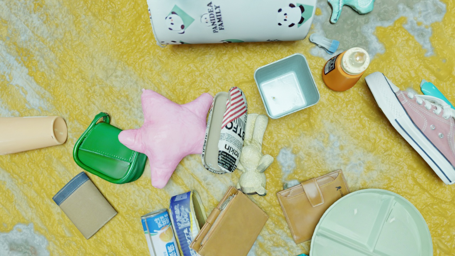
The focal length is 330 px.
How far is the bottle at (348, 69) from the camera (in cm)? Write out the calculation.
Endpoints: (323, 80), (369, 57)
Actual span ≈ 8.8 cm
Span in the image = √((369 - 323)² + (80 - 57)²) = 51 px
Distance = focal length × actual span / span in the image = 330 × 8.8 / 51 = 56.9 cm
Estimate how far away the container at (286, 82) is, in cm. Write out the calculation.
Endpoints: (260, 95), (312, 75)
Actual span ≈ 9.9 cm
Span in the image = √((312 - 260)² + (95 - 75)²) = 56 px
Distance = focal length × actual span / span in the image = 330 × 9.9 / 56 = 58.3 cm
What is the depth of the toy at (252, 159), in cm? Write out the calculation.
Endpoints: (265, 115), (249, 194)
Actual span ≈ 15.4 cm
Span in the image = √((265 - 249)² + (194 - 115)²) = 81 px
Distance = focal length × actual span / span in the image = 330 × 15.4 / 81 = 62.7 cm
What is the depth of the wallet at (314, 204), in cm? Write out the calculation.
Endpoints: (285, 216), (349, 192)
Actual span ≈ 13.1 cm
Span in the image = √((349 - 285)² + (216 - 192)²) = 68 px
Distance = focal length × actual span / span in the image = 330 × 13.1 / 68 = 63.6 cm
